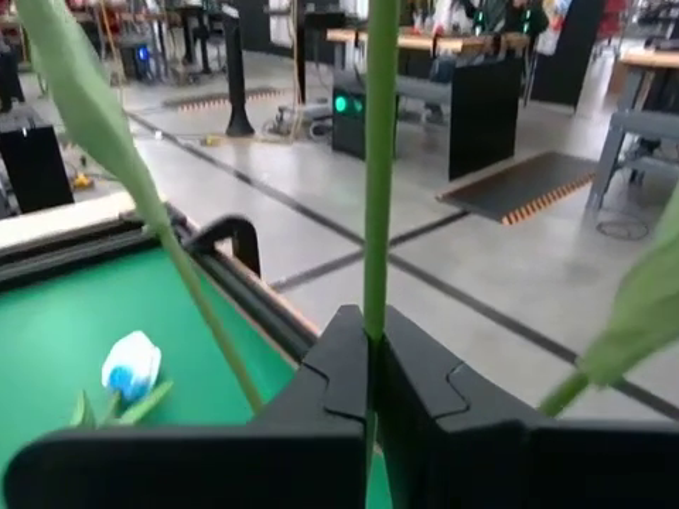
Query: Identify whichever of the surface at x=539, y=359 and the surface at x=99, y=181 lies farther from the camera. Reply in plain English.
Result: The surface at x=99, y=181, it's more distant.
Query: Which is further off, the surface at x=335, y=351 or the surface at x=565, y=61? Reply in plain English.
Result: It's the surface at x=565, y=61.
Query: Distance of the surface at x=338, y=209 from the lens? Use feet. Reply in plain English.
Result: Close to 8.5 ft.
